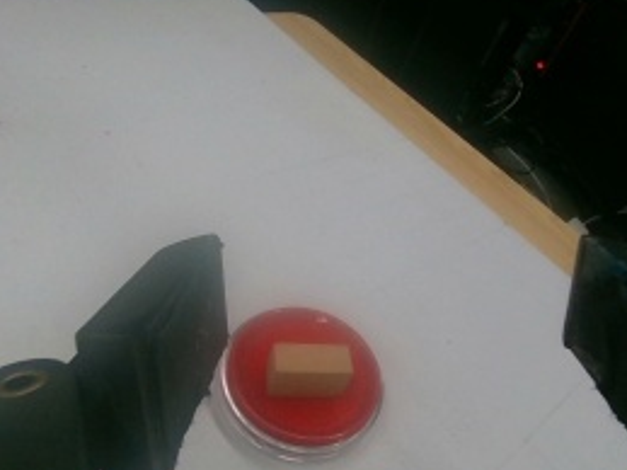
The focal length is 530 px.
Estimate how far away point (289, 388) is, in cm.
23.5
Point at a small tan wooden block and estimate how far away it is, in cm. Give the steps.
Location: (311, 367)
Edges: (269, 369), (352, 369)
Apparent span = 352 - 269 = 83 px
True span ≈ 3.6 cm
Depth = focal length × true span / apparent span = 530 × 3.6 / 83 = 23.0 cm
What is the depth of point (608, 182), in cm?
166.4
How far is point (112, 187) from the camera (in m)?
0.318
